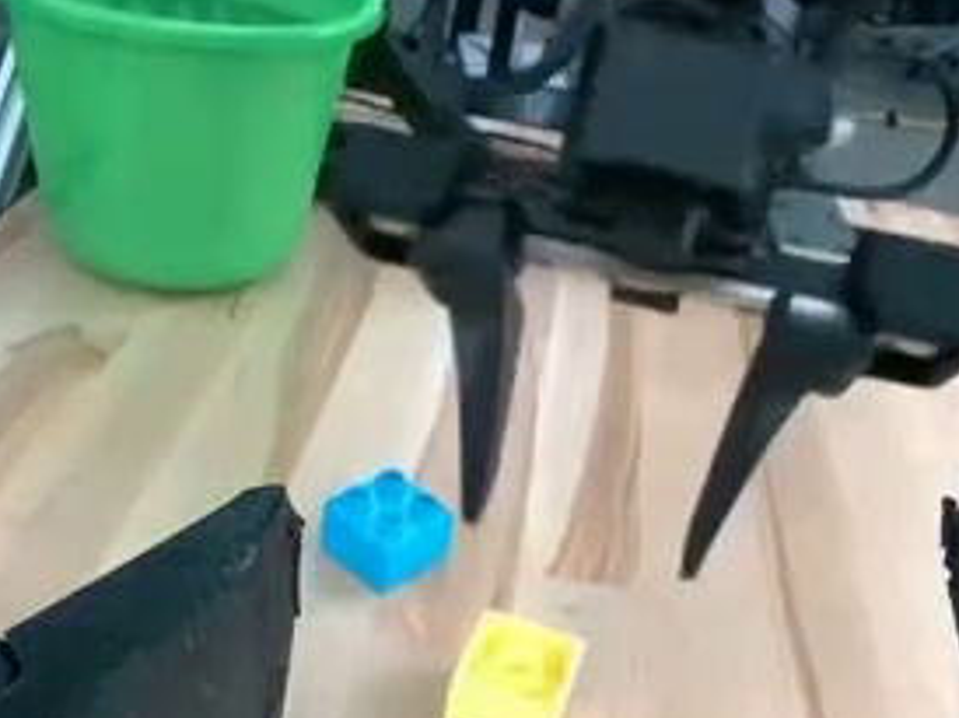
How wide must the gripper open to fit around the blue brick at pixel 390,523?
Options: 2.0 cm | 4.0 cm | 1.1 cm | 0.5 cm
4.0 cm
